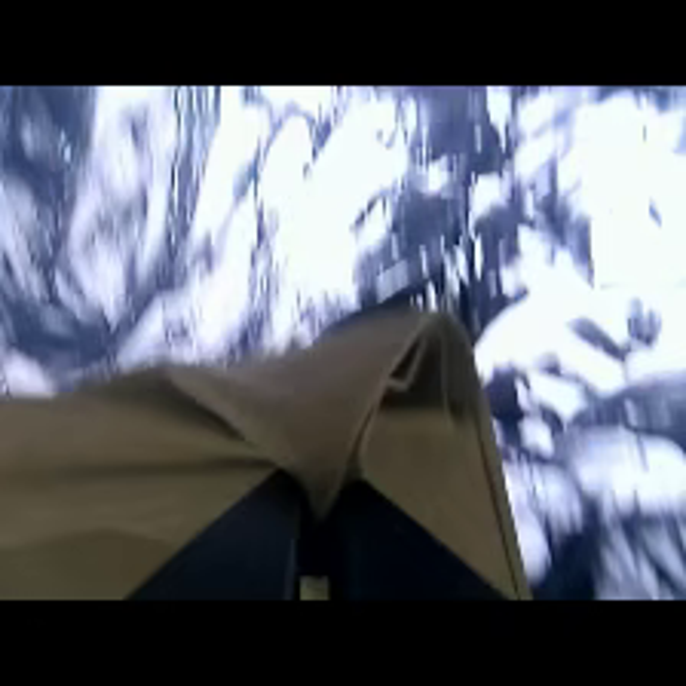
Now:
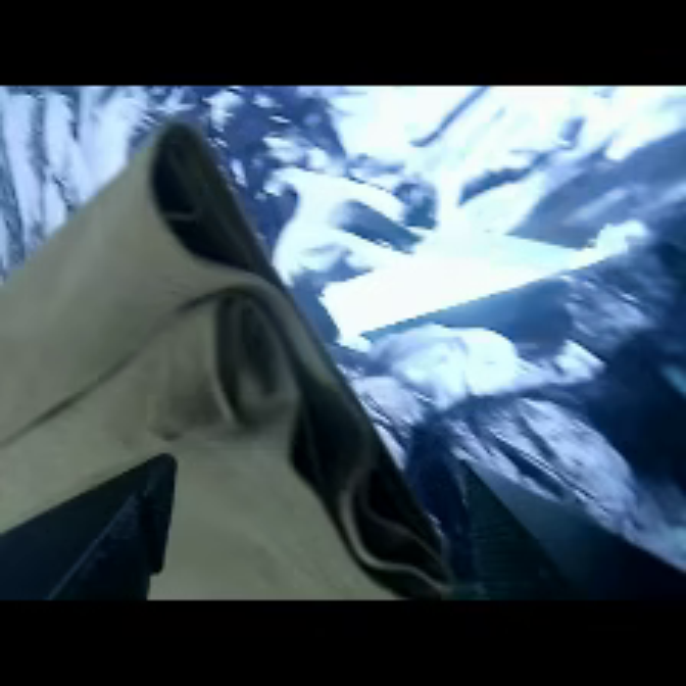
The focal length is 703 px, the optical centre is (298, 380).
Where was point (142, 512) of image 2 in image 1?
on the gripper
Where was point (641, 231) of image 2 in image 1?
out of view
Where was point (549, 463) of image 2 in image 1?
out of view
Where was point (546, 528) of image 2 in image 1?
on the gripper
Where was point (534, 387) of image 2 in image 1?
out of view
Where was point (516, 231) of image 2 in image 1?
out of view
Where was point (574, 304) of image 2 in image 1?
out of view
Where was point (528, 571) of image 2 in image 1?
on the gripper
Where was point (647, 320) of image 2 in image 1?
out of view
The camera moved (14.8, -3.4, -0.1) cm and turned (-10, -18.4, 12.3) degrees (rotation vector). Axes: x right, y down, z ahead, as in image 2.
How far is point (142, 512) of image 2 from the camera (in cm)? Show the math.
Same point in image 1: it moves with the camera, so can't triangulate
Estimated depth: about 15.9 cm
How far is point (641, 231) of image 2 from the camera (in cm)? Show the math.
Same point in image 1: out of view, so can't triangulate
Estimated depth: about 15.6 cm
